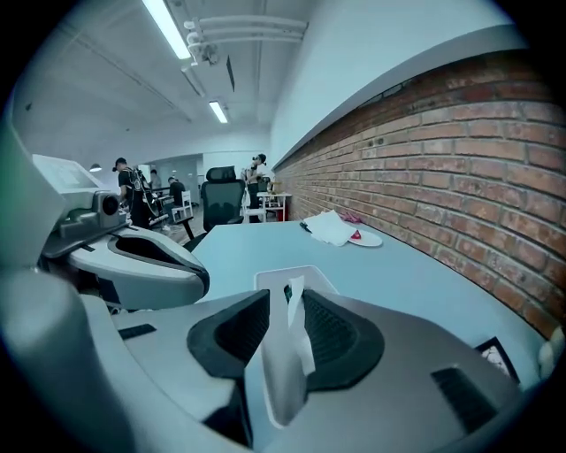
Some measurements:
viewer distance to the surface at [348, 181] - 807 mm
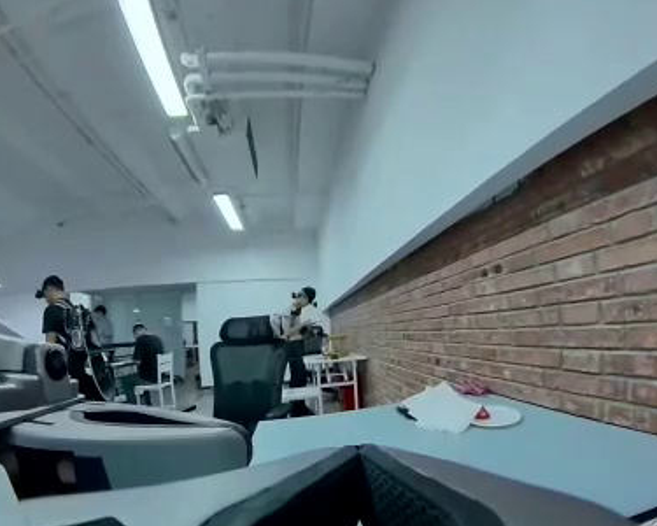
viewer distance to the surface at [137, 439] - 76 mm
